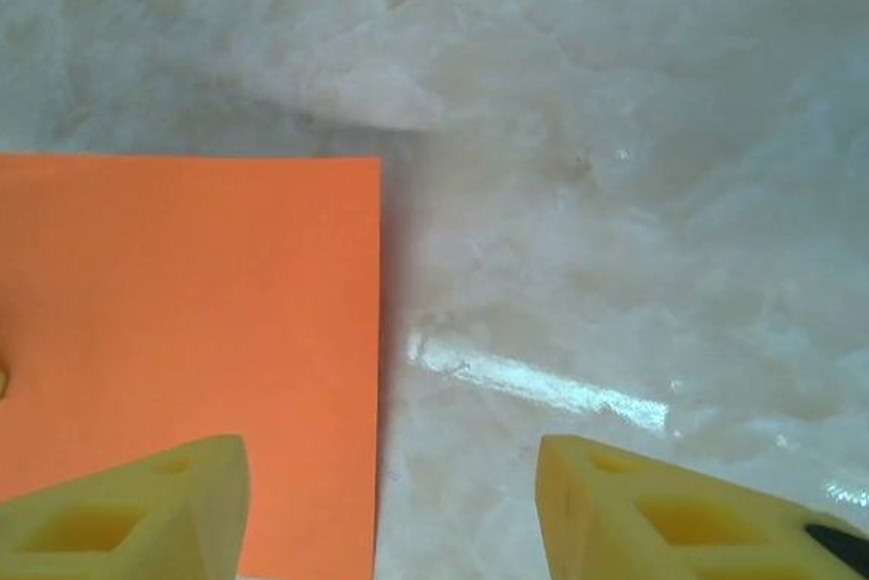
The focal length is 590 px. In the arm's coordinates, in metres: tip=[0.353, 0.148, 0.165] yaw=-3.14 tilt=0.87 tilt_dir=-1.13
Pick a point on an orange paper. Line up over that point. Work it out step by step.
Orange paper: pixel (165, 301)
Where the gripper would land: (574, 443)
Gap right in the image ≈ -0.143 m
Gap up in the image ≈ 0.055 m
Image right, in the arm's axes = (cos(yaw), sin(yaw)) = (cos(-3.14), sin(-3.14)) = (-1.000, -0.002)
Image up, in the arm's axes = (-sin(yaw), cos(yaw)) = (0.002, -1.000)
Move = gap right × image right + gap up × image up = -0.143 × (-1.000, -0.002) + 0.055 × (0.002, -1.000) = (0.143, -0.055) m
New position = tip + move = (0.353, 0.148) + (0.143, -0.055) = (0.496, 0.093) m
Length of the move = √(0.143² + (-0.055)²) = 0.153 m
Lined up before moving (within 0.02 m)? 0.153 ≥ 0.02, so no
